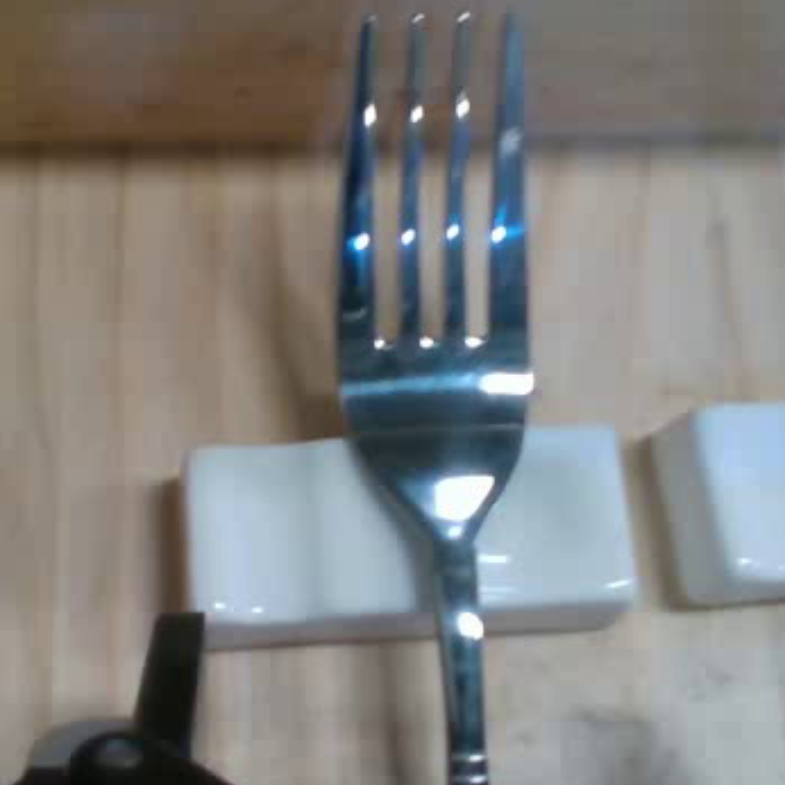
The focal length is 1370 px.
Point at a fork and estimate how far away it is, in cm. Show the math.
Pixel: (436, 407)
Opposite edges: (357, 449), (520, 449)
Size in pixels = 520 − 357 = 163 px
Actual size ≈ 2.7 cm
Depth = focal length × actual size / size in pixels = 1370 × 2.7 / 163 = 22.7 cm
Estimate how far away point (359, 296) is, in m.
0.23
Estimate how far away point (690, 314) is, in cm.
26.0
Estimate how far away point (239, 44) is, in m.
0.24
